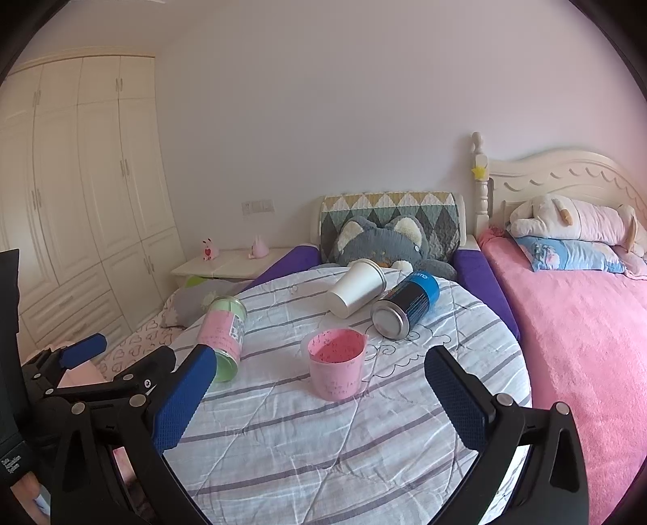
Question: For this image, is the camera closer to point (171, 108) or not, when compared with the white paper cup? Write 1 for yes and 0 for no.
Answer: 0

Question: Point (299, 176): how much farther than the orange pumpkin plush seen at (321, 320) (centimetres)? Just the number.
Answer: Orange pumpkin plush not visible.

